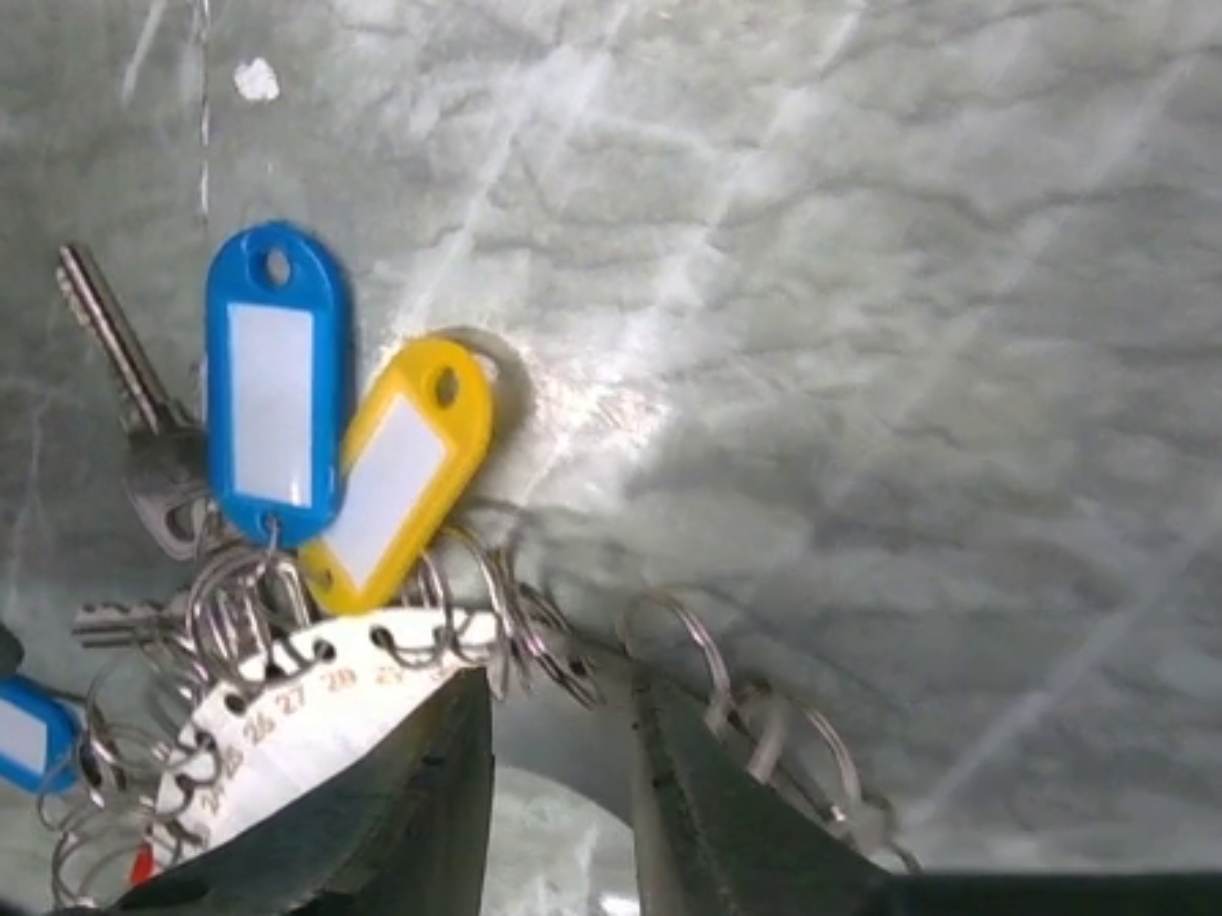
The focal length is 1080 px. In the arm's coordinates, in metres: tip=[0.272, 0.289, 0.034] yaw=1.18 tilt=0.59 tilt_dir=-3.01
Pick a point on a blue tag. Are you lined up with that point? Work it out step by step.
Blue tag: pixel (17, 731)
Going straight down, the gripper lands at: (598, 643)
Error right in the picture: about -0.120 m
Error up in the picture: about -0.035 m
Picture right, in the arm's axes = (cos(yaw), sin(yaw)) = (cos(1.18), sin(1.18)) = (0.381, 0.925)
Picture up, in the arm's axes = (-sin(yaw), cos(yaw)) = (-0.925, 0.381)
Move = error right * picture right + error up * picture up = -0.120 * (0.381, 0.925) + (-0.035) * (-0.925, 0.381) = (-0.013, -0.124) m
Target = tip + move = (0.272, 0.289) + (-0.013, -0.124) = (0.259, 0.165) m
Distance to move = sqrt((-0.013)^2 + (-0.124)^2) = 0.125 m
Lined up (within 0.02 m)? 0.125 >= 0.02, so no
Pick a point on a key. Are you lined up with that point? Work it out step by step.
Key: pixel (165, 444)
Going straight down, the gripper lands at: (598, 643)
Error right in the picture: about -0.074 m
Error up in the picture: about 0.026 m
Picture right, in the arm's axes = (cos(yaw), sin(yaw)) = (cos(1.18), sin(1.18)) = (0.381, 0.925)
Picture up, in the arm's axes = (-sin(yaw), cos(yaw)) = (-0.925, 0.381)
Move = error right * picture right + error up * picture up = -0.074 * (0.381, 0.925) + 0.026 * (-0.925, 0.381) = (-0.052, -0.059) m
Target = tip + move = (0.272, 0.289) + (-0.052, -0.059) = (0.220, 0.230) m
Distance to move = sqrt((-0.052)^2 + (-0.059)^2) = 0.079 m
Lined up (within 0.02 m)? 0.079 >= 0.02, so no
